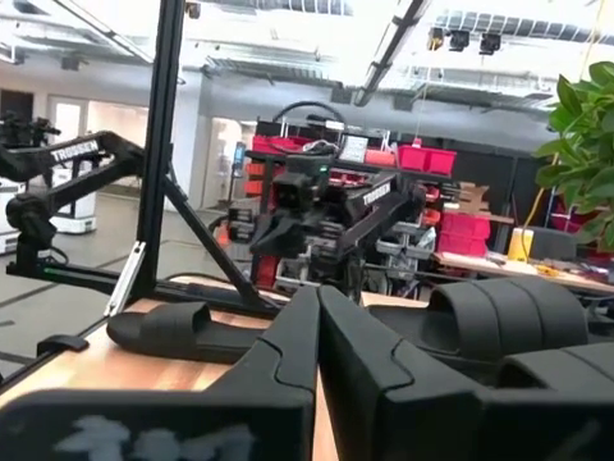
### is the point at (x=215, y=163) nearer to camera compared to the shelf near (x=462, y=234)
Answer yes or no.
no

### Tell me the distance from the camera to the point at (x=92, y=71). [m] Round it.
4.2 meters from the camera.

### The point at (x=223, y=338) closer than 0.3 meters to the lens? Answer yes or no.
no

### Is the point at (x=241, y=131) more remote from the camera than the point at (x=461, y=234)? Answer yes or no.
yes

### Find the depth of the point at (x=196, y=131). [m] Round it.
About 4.5 meters from the camera.

### How much is the distance from the point at (x=92, y=71) to the shelf near (x=462, y=234), in m? Round it.
Looks like 4.0 meters.

### How far is the point at (x=508, y=190) from me, looking through this camera, in m? Round it.
The depth is 4.0 meters.

